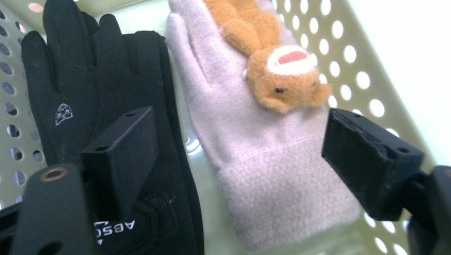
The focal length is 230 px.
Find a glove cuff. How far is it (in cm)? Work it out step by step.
Location: (290, 199)
Opposite edges: (273, 150), (304, 238)
Span in the image = √((304 − 273)² + (238 − 150)²) = 93 px
True span ≈ 4.9 cm
Depth = focal length × true span ÷ span in the image = 230 × 4.9 ÷ 93 = 12.1 cm
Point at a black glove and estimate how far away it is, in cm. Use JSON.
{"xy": [96, 75], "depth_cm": 15.3}
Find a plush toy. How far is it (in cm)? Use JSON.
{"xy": [281, 72], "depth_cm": 11.8}
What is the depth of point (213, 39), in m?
0.147
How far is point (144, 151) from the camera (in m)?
0.093
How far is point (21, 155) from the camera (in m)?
0.143
